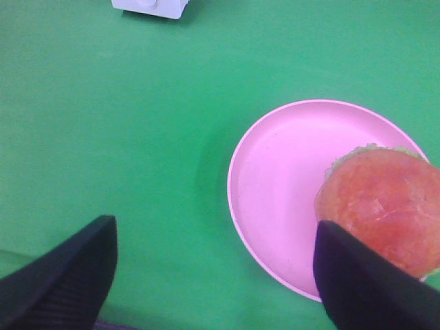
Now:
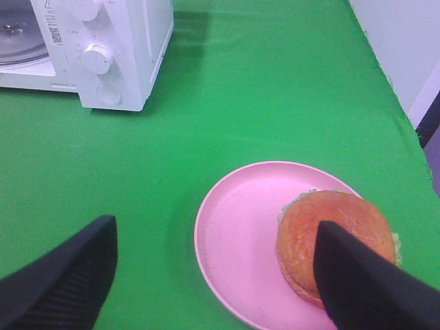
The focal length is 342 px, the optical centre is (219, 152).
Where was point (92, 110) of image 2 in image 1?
[123, 12]
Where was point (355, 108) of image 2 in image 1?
[436, 38]
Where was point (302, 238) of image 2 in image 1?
[353, 206]
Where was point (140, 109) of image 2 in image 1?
[178, 16]
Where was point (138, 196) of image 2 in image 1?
[170, 122]
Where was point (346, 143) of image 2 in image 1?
[417, 83]
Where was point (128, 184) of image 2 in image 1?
[160, 106]
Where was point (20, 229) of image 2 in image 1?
[46, 142]
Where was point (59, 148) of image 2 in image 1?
[87, 55]
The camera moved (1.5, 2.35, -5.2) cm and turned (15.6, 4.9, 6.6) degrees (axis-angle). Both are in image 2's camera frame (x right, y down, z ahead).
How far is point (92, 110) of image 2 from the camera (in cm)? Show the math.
In image 1: (123, 12)
Lens distortion: small
Without the rotation = (123, 12) rotated by (-15.6, -4.9, -6.6) degrees = (88, 122)
Disparity in y = 122 - 110 = 12 px
Pixels from centre = 122 - 152 = -30 px
Depth = (focal length * move down - pixels from centre * move ahead) / disparity = (342 * 2.35 - (-30) * (-5.2)) / 12 = (803.7 - 156) / 12 = 647.7 / 12 = 54.0 cm
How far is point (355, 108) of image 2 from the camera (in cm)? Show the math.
In image 1: (436, 38)
Lens distortion: small
Without the rotation = (436, 38) rotated by (-15.6, -4.9, -6.6) degrees = (378, 118)
Disparity in x = 378 - 355 = 23 px
Pixels from centre = 378 - 219 = 159 px
Depth = (focal length * move right - pixels from centre * move ahead) / disparity = (342 * 1.5 - 159 * (-5.2)) / 23 = (513 - (-826.8)) / 23 = 1339.8 / 23 = 58.3 cm
